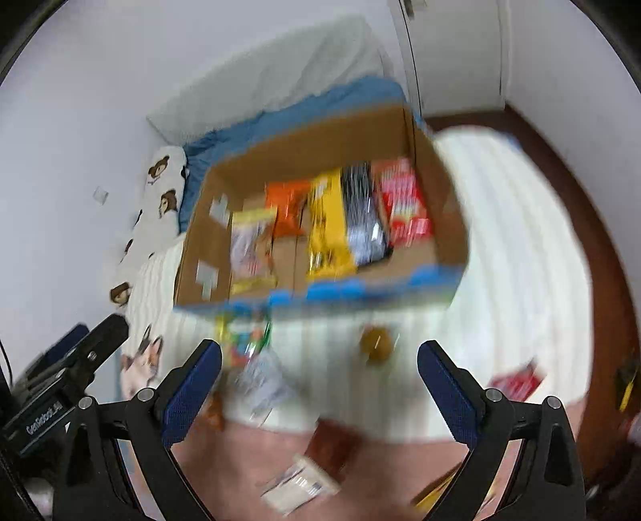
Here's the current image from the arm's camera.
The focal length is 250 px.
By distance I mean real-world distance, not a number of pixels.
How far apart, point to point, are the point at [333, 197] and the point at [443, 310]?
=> 221 millimetres
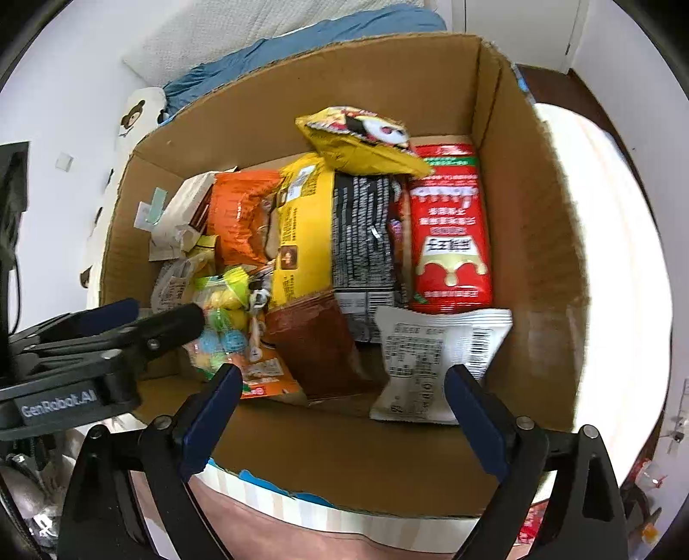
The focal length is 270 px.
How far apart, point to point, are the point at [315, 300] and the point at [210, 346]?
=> 100 millimetres
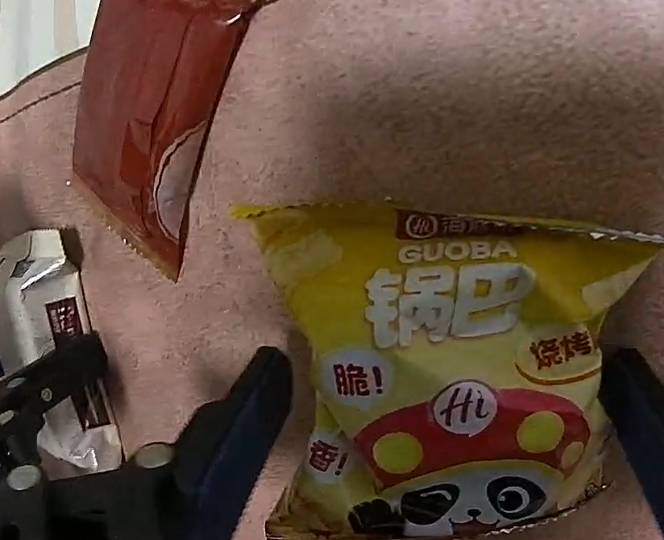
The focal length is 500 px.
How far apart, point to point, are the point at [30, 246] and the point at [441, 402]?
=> 176 millimetres
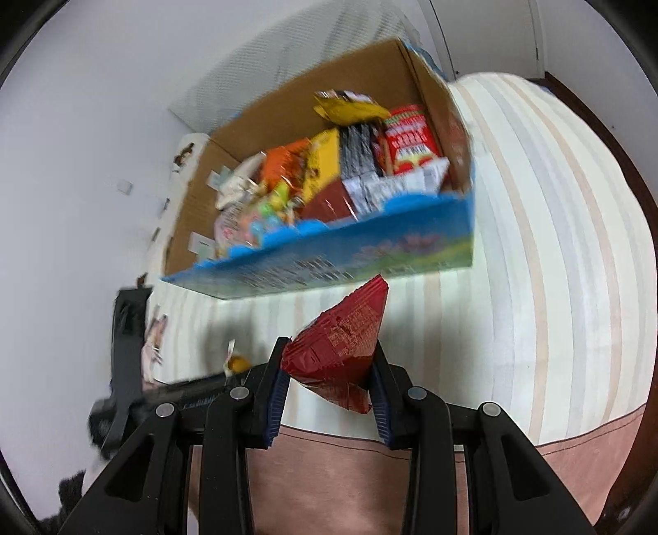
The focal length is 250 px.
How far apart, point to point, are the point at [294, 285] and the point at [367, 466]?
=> 208 millimetres
